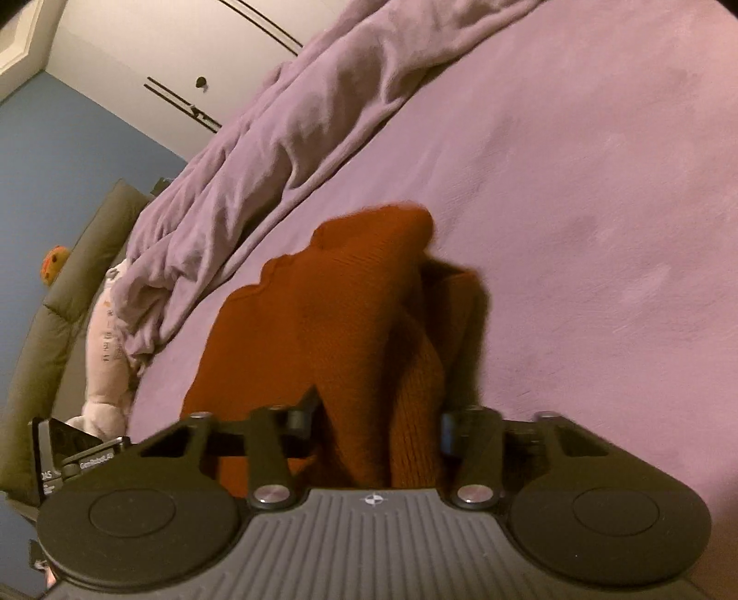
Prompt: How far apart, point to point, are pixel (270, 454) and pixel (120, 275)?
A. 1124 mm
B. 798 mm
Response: A. 1124 mm

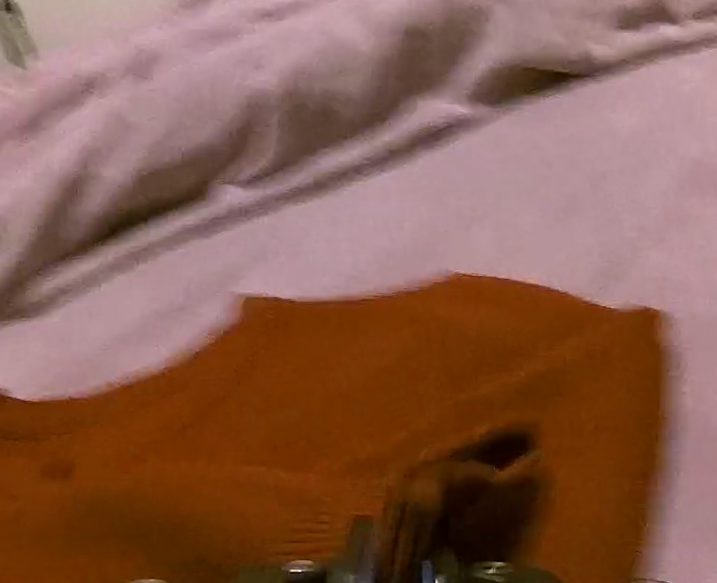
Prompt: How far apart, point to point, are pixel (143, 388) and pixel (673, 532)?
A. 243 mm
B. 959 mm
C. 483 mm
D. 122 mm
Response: A. 243 mm

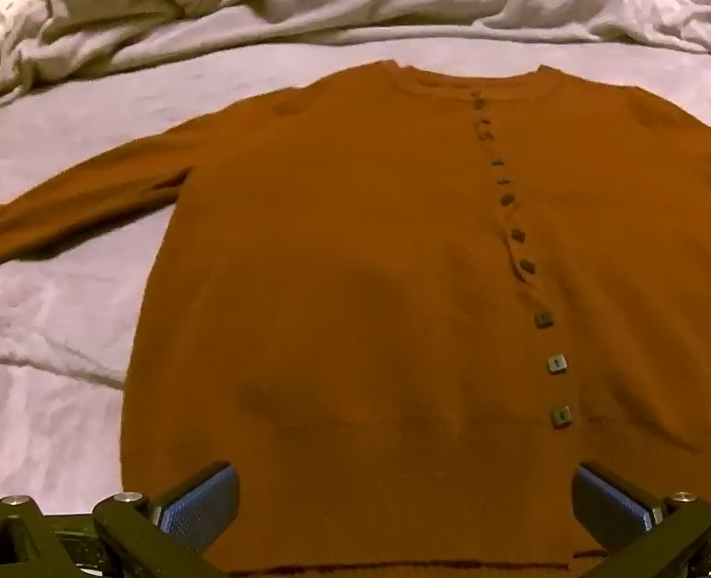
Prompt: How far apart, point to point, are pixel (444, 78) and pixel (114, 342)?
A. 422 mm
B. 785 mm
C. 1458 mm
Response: A. 422 mm

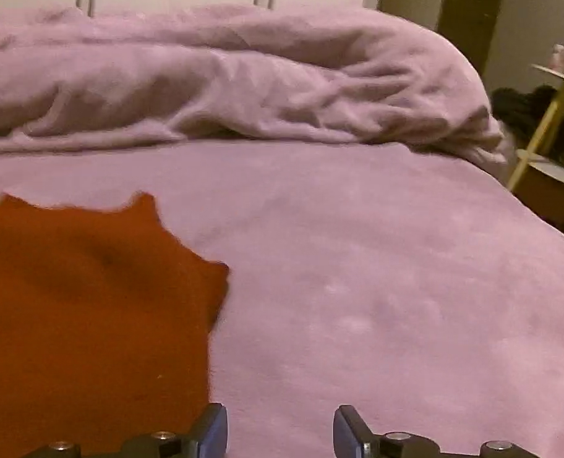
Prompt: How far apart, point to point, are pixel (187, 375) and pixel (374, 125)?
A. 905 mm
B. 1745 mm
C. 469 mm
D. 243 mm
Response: C. 469 mm

